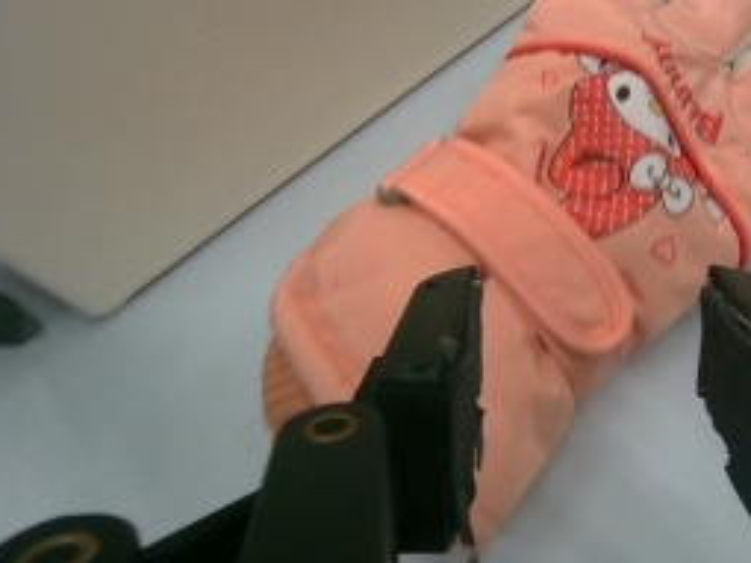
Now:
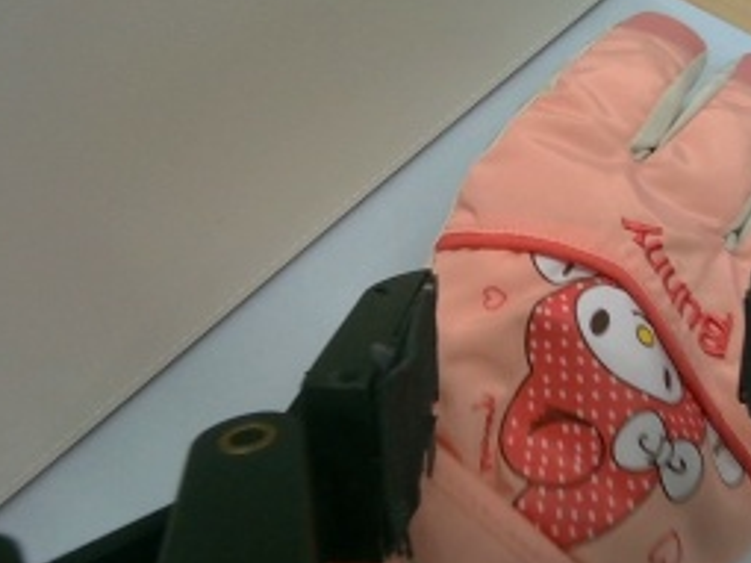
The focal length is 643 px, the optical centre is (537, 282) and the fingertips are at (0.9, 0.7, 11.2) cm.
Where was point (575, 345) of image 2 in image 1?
[605, 107]
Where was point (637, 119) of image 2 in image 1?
out of view
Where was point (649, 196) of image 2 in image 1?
[664, 26]
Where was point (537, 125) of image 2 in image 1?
out of view
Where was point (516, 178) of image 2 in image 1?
[567, 7]
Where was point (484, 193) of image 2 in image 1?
[543, 17]
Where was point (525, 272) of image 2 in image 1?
[571, 65]
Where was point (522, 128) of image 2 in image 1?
out of view
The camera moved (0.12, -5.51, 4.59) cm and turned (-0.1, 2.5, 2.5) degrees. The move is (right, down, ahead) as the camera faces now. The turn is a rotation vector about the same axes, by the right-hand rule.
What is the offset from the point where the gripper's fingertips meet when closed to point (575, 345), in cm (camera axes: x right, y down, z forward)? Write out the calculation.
Same point in image 1: (605, 107)
Lens distortion: small
Without the rotation = (605, 107) rotated by (0.1, -2.5, -2.5) degrees = (569, 104)
Disparity in y = 104 - 345 = -241 px
Pixels from centre = 104 - 282 = -178 px
Depth = (focal length × move down - pixels from centre × move ahead) / disparity = (643 × (-5.51) - (-178) × 4.59) / (-241) = (-3542.93 - (-817.02)) / (-241) = -2725.91 / (-241) = 11.3 cm
Right of the camera = (x - centre x) × depth / focal length = (575 - 537) × 11.3 / 643 = 0.7 cm
Down from the camera = (y - centre y) × depth / focal length = (345 - 282) × 11.3 / 643 = 1.1 cm
Offset = (right, down, depth) - fingertips = (0.7, 1.1, 11.3) - (0.9, 0.7, 11.2) = (-0.2, 0.4, 0.1) cm
If I closed now, would that point be between the fingertips? yes
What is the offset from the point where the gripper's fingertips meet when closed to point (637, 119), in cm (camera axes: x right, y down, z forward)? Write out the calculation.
Same point in image 1: out of view, so can't triangulate
Depth ≈ 14.6 cm
Right of the camera = (x - centre x) × depth / focal length = (637 - 537) × 14.6 / 643 = 2.3 cm
Down from the camera = (y - centre y) × depth / focal length = (119 - 282) × 14.6 / 643 = -3.7 cm
Offset = (right, down, depth) - fingertips = (2.3, -3.7, 14.6) - (0.9, 0.7, 11.2) = (1.4, -4.4, 3.4) cm
If I closed now, would that point be between the fingertips? no
